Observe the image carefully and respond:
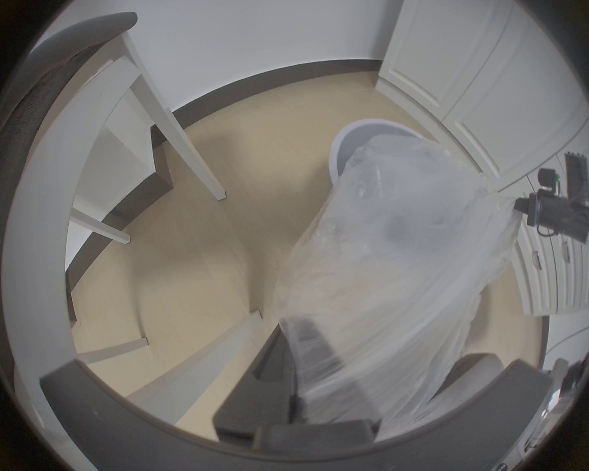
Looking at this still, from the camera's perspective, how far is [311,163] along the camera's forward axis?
1.523ft

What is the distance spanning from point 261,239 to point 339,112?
59.6 cm

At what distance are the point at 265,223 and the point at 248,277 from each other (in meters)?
0.142

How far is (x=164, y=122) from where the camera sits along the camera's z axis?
6.75 inches

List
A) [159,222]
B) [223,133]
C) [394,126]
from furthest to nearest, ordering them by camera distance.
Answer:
[223,133]
[159,222]
[394,126]

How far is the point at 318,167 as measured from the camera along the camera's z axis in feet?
1.510

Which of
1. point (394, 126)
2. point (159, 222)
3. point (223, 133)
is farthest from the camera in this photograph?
point (223, 133)

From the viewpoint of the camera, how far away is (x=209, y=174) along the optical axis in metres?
0.329

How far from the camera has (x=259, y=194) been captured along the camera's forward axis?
432 millimetres

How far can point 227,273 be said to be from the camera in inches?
14.78

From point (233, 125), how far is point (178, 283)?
22.50 inches

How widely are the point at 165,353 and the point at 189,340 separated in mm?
106

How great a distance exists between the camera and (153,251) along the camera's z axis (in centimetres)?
38.2

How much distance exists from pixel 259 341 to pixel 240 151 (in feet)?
1.822

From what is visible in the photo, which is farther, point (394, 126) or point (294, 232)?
point (294, 232)

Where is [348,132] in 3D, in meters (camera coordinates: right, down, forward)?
(0.076, -0.146, 0.197)

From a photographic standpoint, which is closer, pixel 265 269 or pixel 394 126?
pixel 394 126

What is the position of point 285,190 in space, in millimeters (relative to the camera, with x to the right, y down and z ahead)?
(-25, -124, 436)

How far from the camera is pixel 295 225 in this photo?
1.345 feet

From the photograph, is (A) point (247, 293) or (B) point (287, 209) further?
(B) point (287, 209)

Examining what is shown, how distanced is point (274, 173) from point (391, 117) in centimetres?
62.0

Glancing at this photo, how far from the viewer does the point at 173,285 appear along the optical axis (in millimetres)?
361

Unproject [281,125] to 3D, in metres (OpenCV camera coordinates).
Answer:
(-0.048, -0.399, 0.511)
